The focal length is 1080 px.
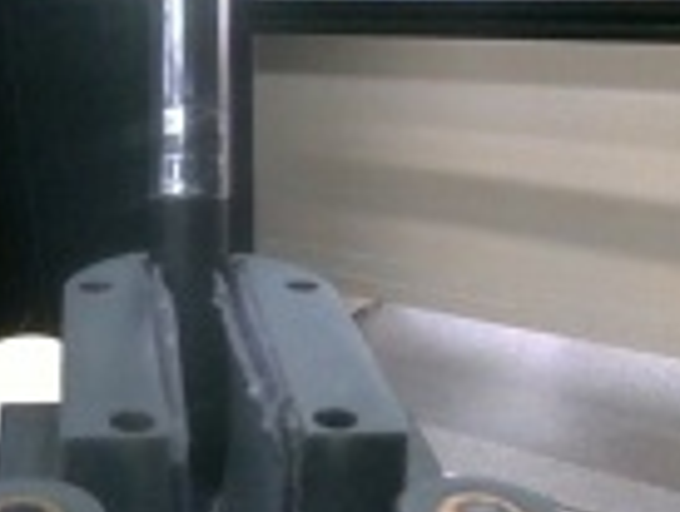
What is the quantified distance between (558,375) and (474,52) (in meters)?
0.649

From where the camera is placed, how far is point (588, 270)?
1.474 metres

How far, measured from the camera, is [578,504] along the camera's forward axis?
1.552 m

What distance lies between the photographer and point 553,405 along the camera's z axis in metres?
1.810

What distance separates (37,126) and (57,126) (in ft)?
0.101

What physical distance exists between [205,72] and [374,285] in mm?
1570

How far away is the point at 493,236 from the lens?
152.8cm

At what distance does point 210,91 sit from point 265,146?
160.9cm

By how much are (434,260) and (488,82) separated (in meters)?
0.265

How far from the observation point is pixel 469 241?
155.1 cm

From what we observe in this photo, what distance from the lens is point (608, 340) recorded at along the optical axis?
148.5cm

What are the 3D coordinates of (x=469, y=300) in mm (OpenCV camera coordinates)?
(169, 63, 1578)

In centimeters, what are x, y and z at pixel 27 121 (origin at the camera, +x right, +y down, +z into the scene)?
(-39.3, -17.0, 131.7)

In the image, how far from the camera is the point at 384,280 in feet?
5.380

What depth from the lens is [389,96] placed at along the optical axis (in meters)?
1.550

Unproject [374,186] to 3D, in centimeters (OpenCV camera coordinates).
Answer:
(4.1, -9.9, 160.2)

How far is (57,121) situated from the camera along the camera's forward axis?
1297 millimetres
